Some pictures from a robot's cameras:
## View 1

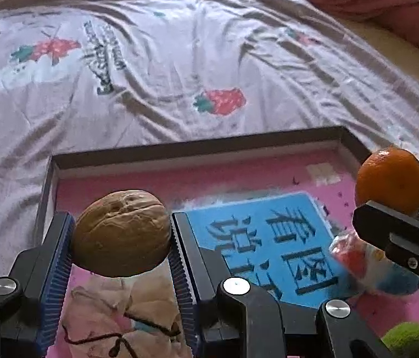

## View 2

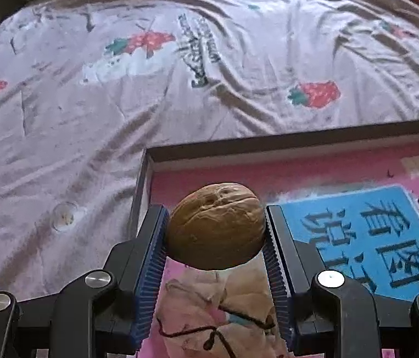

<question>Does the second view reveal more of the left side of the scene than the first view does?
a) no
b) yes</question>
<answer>b) yes</answer>
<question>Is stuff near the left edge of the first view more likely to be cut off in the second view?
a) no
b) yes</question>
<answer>a) no</answer>
